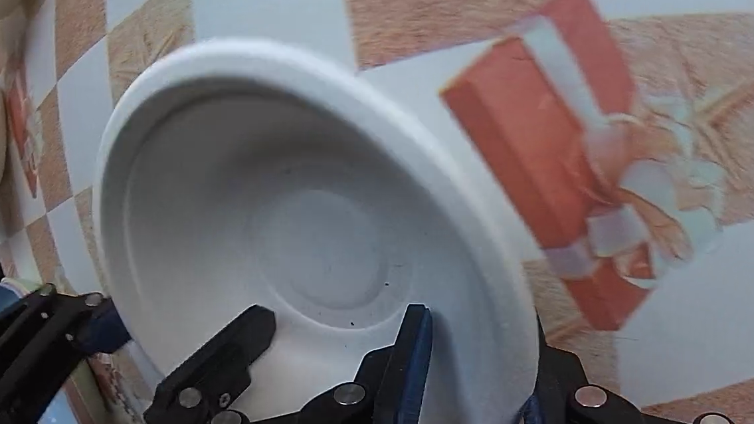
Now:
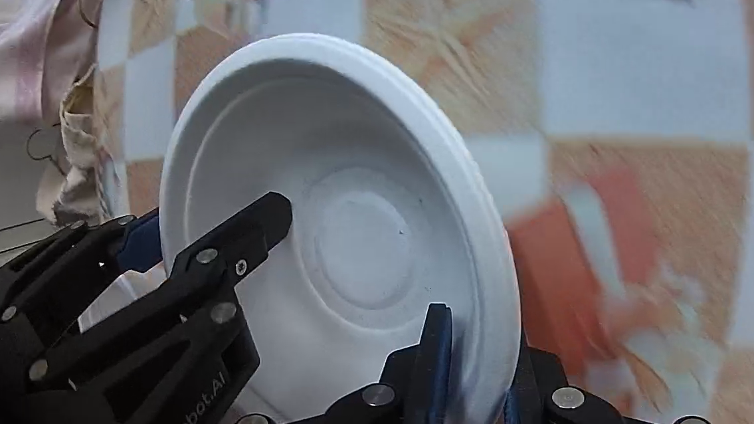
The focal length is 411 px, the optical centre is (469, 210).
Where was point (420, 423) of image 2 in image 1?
on the gripper
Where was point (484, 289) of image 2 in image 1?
moved
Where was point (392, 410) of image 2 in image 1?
on the gripper
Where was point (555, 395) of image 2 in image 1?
on the gripper
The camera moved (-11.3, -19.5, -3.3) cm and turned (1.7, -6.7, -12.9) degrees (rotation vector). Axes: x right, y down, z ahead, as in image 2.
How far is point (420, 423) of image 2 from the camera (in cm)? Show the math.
Match in image 1: it moves with the camera, so can't triangulate
Estimated depth ≈ 7.3 cm
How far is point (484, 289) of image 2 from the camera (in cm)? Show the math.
Match in image 1: it moved, so can't triangulate
Estimated depth ≈ 8.9 cm
